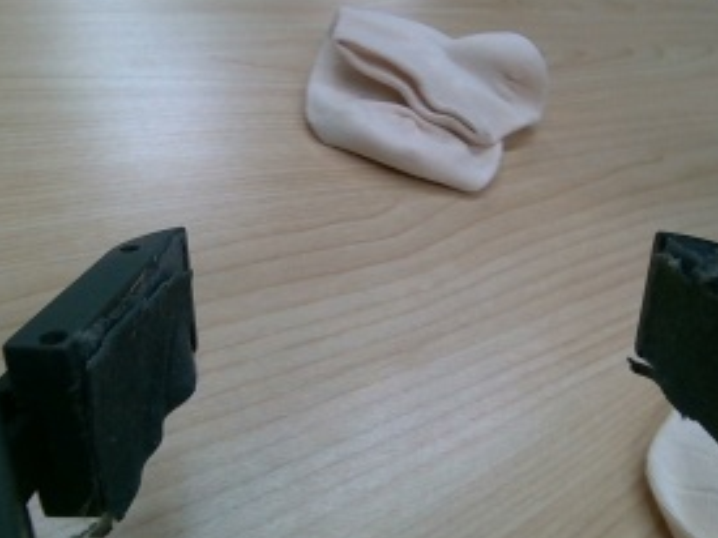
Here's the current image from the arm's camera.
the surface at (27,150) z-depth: 6.6 inches.
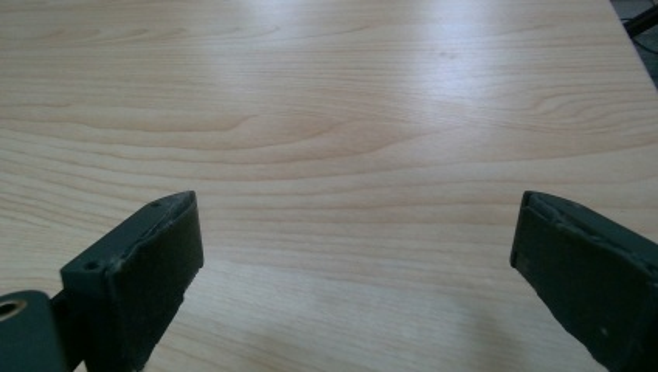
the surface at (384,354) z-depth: 4.2 inches.
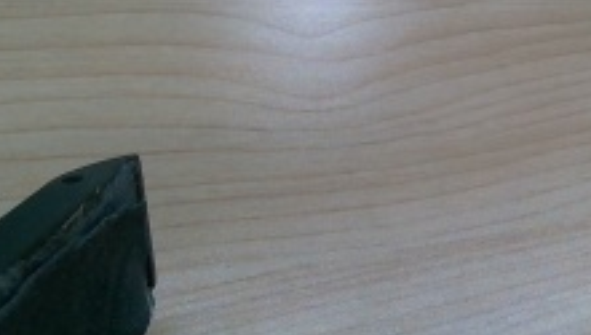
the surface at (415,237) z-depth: 5.2 inches.
